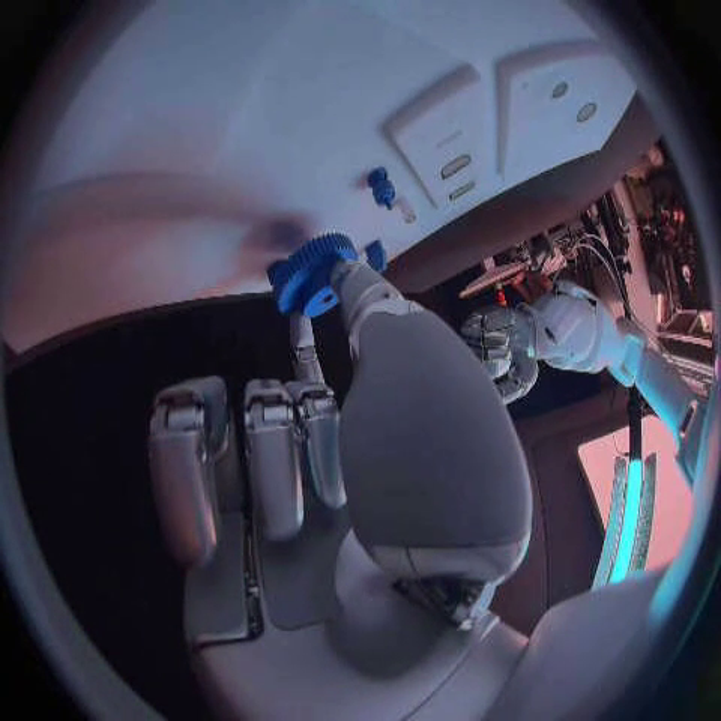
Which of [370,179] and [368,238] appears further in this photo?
[368,238]

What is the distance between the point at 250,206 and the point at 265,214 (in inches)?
0.47

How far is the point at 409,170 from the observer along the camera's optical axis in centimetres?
10.9

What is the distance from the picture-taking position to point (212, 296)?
0.478ft

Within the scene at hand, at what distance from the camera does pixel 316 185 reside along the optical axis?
97 millimetres

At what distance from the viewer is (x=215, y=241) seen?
0.094 metres

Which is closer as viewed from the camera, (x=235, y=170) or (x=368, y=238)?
(x=235, y=170)

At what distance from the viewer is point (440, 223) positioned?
199 millimetres

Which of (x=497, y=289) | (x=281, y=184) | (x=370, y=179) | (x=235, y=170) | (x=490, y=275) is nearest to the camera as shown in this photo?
(x=235, y=170)

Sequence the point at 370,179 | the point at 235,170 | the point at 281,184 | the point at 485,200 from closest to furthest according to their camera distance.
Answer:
the point at 235,170, the point at 281,184, the point at 370,179, the point at 485,200

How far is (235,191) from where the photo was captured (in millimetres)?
73

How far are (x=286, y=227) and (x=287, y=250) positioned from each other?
0.026m

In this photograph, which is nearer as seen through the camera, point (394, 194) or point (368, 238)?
point (394, 194)

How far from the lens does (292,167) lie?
78 mm

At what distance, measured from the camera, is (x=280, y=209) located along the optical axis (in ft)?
0.330

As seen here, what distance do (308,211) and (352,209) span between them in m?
0.034

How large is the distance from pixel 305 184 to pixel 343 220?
5.1 cm

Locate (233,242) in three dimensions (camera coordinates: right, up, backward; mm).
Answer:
(-76, 59, -105)

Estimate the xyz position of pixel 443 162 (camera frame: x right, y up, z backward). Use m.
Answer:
(0.056, 0.101, -0.098)

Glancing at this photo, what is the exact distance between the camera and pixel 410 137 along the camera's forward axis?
0.076 meters

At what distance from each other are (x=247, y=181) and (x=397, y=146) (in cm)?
8.0

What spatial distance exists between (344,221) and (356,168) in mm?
47

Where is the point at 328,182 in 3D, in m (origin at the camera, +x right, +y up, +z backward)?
(-0.016, 0.081, -0.098)
